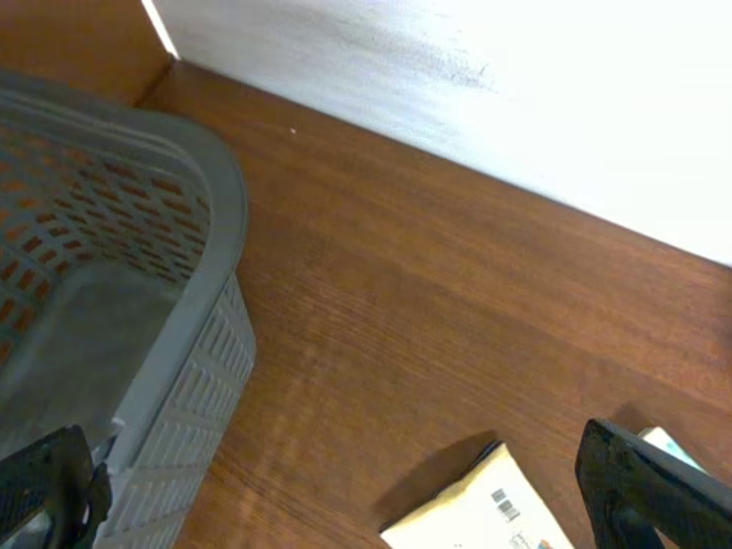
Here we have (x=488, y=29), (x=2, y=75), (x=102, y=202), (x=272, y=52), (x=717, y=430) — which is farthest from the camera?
(x=272, y=52)

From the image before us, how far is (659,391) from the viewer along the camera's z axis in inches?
19.32

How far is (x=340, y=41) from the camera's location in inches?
20.35

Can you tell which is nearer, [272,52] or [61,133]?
[61,133]

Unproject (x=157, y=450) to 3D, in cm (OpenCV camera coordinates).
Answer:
(-12.3, 10.4, 28.4)

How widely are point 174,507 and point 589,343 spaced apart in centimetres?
41.4

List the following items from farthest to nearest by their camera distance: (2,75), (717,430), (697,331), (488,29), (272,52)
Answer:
(272,52), (697,331), (717,430), (488,29), (2,75)

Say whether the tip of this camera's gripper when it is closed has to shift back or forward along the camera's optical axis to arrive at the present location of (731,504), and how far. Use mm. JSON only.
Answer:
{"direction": "back", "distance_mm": 30}

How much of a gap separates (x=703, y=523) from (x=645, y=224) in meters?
0.548

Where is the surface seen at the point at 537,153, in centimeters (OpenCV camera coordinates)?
(17.8, -12.6, 52.6)

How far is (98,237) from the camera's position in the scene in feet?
1.531

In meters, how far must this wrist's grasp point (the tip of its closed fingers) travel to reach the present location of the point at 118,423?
0.154

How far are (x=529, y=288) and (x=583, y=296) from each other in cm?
5.5

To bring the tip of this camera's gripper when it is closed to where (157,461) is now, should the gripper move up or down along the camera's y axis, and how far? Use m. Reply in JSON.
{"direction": "down", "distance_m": 0.079}

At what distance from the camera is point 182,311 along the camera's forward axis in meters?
0.222

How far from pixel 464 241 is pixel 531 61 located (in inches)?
7.68

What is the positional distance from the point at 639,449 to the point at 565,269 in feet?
1.615

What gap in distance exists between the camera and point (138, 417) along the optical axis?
0.207 metres

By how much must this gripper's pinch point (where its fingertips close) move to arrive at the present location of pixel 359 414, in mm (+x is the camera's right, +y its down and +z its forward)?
(-1, 103, 391)

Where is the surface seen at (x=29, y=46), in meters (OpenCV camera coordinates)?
(-0.342, -0.232, 0.481)

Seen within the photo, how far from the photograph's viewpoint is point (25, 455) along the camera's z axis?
77 millimetres

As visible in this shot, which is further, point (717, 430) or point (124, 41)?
point (124, 41)

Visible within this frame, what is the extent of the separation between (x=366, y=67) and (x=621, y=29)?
248 mm

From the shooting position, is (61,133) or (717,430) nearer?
(61,133)

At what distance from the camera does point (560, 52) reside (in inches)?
16.30

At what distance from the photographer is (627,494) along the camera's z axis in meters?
0.079

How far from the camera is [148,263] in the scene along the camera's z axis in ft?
1.580
